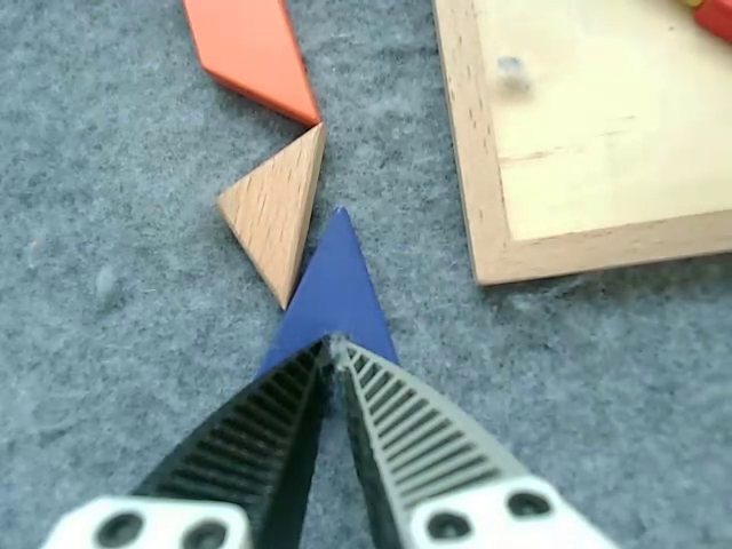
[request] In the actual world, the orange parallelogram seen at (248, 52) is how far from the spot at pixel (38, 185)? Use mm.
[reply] 73 mm
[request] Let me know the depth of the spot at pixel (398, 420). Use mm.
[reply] 96 mm
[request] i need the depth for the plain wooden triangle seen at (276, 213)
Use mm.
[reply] 131 mm
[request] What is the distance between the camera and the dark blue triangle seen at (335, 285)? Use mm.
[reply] 130 mm
